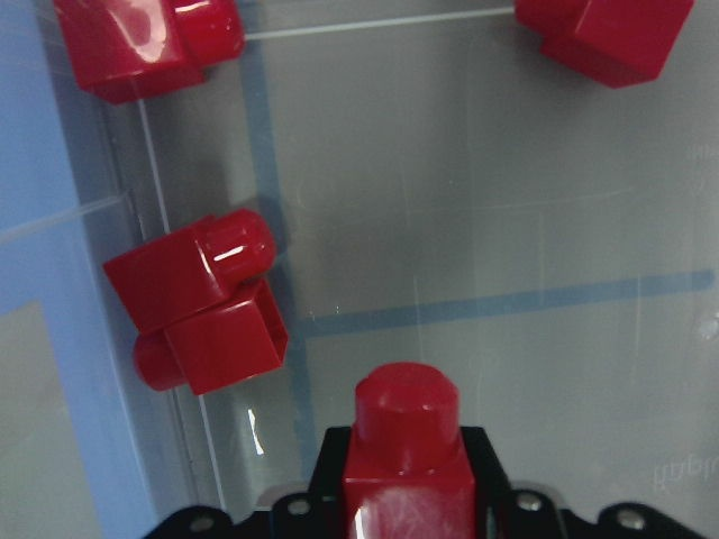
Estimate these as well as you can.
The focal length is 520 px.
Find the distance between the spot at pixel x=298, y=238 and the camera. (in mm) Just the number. 231
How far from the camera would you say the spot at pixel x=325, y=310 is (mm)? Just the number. 240
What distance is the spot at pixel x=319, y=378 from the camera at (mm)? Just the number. 248
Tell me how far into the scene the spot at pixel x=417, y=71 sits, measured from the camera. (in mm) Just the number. 219
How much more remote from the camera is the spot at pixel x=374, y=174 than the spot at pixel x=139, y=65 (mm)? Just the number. 53
